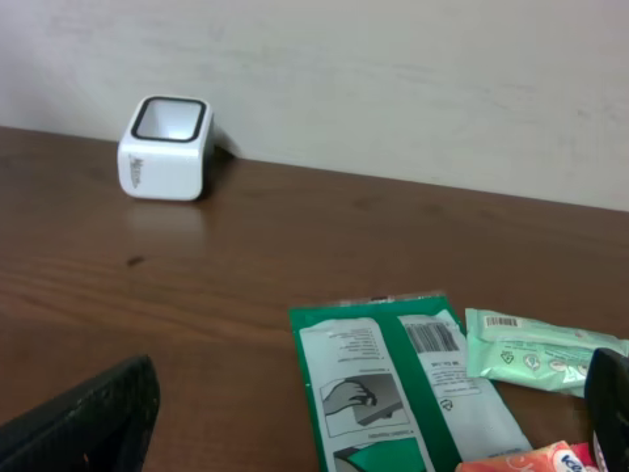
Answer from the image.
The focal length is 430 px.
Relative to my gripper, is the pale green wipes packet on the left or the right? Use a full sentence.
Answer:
To grasp the pale green wipes packet, the jaws have to slide right.
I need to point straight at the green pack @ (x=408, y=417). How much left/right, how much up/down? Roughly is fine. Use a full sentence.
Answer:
The horizontal and vertical correction to target the green pack @ (x=408, y=417) is 27 mm right and 143 mm down.
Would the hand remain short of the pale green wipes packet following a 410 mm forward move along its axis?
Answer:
Nope.
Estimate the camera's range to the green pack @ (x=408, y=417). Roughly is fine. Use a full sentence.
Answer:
The camera's distance to the green pack @ (x=408, y=417) comes out to 264 mm.
